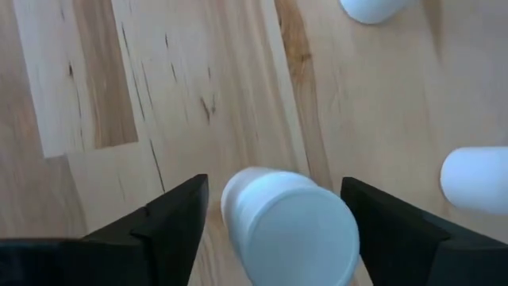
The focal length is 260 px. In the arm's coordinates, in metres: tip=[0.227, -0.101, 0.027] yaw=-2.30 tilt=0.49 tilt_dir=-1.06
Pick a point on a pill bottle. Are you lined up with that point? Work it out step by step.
Pill bottle: at (290, 227)
Going straight down, the gripper lands at: (279, 190)
Error right in the picture ≈ -0.009 m, after correcting for the viewing angle (in raw pixels, the point is right of the landing spot)
Error up in the picture ≈ -0.007 m
Picture right, in the arm's axes = (cos(yaw), sin(yaw)) = (cos(-2.30), sin(-2.30)) = (-0.666, -0.746)
Picture up, in the arm's axes = (-sin(yaw), cos(yaw)) = (0.746, -0.666)
Move = error right × picture right + error up × picture up = -0.009 × (-0.666, -0.746) + (-0.007) × (0.746, -0.666) = (0.001, 0.011) m
New position = tip + move = (0.227, -0.101) + (0.001, 0.011) = (0.228, -0.090) m
Distance to move = √(0.001² + 0.011²) = 0.011 m
Lined up (within 0.02 m)? 0.011 < 0.02, so yes
